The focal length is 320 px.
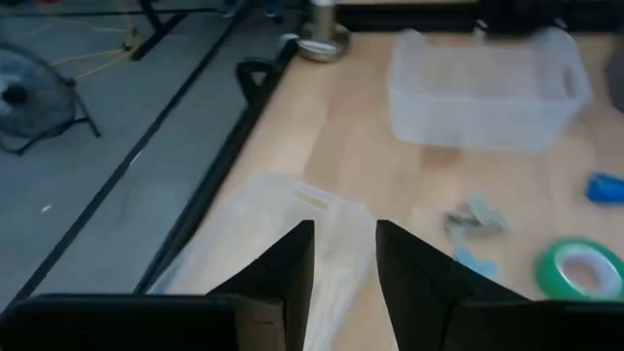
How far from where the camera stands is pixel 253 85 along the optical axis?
542mm

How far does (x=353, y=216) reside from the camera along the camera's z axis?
35.6 cm

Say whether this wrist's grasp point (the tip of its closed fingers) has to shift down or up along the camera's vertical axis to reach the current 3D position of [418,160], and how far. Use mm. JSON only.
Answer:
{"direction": "up", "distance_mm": 42}

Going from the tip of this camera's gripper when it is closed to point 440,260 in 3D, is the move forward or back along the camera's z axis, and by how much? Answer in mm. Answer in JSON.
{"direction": "back", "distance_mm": 35}

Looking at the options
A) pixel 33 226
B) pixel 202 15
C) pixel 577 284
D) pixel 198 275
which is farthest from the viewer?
pixel 202 15

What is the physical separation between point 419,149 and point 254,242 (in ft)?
0.760

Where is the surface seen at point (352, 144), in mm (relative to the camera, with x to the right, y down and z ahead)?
(50, -46, 422)

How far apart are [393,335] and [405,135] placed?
0.235 m

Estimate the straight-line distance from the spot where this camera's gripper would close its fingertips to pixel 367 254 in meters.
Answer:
0.229

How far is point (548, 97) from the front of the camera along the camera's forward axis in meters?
0.408

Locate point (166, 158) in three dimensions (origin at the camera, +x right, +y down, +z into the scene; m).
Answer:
(-0.813, -0.112, 1.721)

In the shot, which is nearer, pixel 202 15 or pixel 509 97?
pixel 509 97

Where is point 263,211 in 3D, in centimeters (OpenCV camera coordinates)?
(-6.1, 3.9, 38.0)

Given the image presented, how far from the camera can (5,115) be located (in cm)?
176.4

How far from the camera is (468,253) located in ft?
1.021

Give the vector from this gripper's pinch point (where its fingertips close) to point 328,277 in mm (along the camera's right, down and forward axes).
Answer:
(3, 81, 210)

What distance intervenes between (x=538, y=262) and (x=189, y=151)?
1.704 m

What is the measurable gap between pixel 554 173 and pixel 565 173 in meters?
0.011

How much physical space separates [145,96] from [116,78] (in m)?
0.425

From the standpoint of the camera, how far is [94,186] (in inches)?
65.91

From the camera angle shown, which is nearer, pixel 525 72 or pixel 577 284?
pixel 577 284

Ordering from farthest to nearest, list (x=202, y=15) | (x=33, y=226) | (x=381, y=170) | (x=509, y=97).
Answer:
(x=202, y=15)
(x=33, y=226)
(x=509, y=97)
(x=381, y=170)

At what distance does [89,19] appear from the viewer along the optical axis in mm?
3030

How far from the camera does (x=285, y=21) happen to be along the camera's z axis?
94.92 inches

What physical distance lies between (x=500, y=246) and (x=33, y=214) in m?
2.103

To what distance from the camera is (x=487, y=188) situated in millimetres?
351

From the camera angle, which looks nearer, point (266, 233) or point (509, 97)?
point (266, 233)
